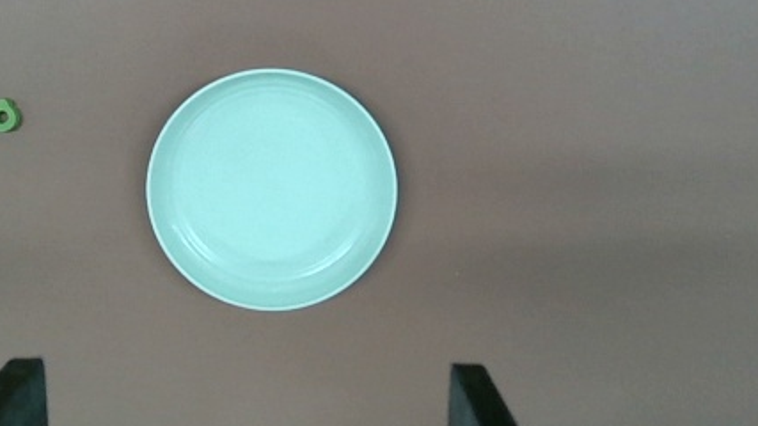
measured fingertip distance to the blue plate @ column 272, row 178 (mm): 403
